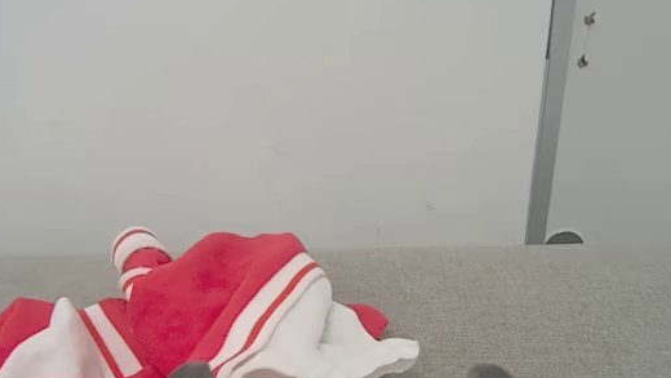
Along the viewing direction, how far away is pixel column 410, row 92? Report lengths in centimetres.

It's about 63.6 cm away.

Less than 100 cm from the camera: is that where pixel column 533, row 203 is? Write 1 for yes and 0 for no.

1

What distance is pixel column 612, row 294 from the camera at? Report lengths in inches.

Roughly 14.8 in from the viewpoint.

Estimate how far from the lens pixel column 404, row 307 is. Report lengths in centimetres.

Around 36.7 cm.

